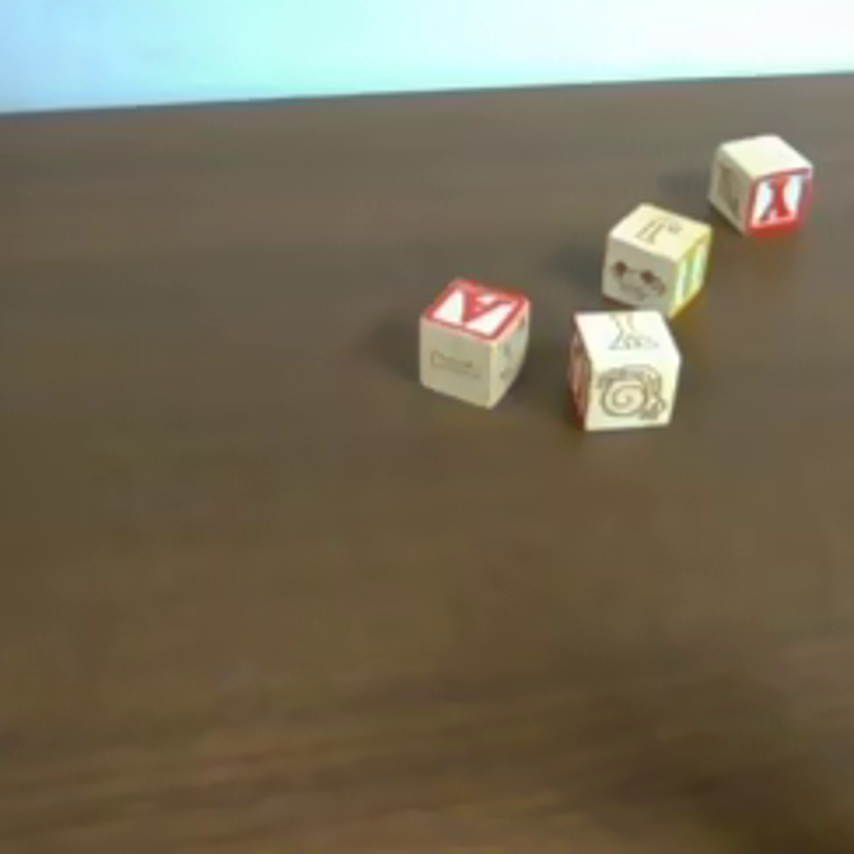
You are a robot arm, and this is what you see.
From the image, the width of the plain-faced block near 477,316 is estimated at 37 mm.
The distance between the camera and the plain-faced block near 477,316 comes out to 398 mm.
